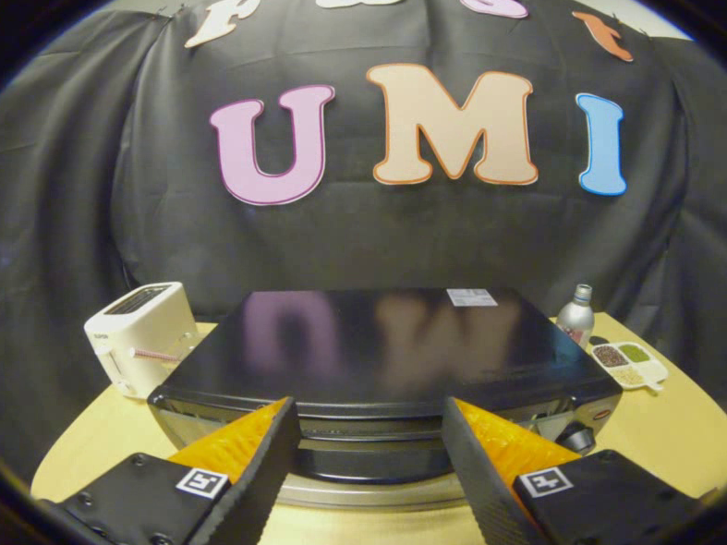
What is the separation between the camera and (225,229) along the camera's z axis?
0.659 m

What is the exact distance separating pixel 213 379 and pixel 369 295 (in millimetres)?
179

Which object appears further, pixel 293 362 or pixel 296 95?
pixel 296 95

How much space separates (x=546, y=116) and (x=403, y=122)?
33.8 cm

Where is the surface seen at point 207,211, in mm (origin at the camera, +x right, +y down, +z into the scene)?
(-374, -171, 645)

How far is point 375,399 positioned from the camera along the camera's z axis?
157 mm

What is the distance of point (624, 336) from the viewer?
471mm

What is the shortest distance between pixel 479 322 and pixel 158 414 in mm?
265

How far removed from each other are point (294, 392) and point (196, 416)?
0.071m

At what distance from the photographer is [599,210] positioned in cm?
56.8

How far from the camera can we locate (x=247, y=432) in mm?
99

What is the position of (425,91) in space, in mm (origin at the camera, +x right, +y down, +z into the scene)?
(121, -441, 521)

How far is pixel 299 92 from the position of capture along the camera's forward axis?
0.541 meters

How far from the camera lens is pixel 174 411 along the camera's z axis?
151 millimetres

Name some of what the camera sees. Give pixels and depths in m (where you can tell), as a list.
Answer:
- table [670,437]
- toaster oven [383,354]: 0.203 m

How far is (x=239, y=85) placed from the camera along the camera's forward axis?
21.25 inches

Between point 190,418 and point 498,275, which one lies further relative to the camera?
point 498,275

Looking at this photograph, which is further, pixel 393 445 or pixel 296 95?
pixel 296 95
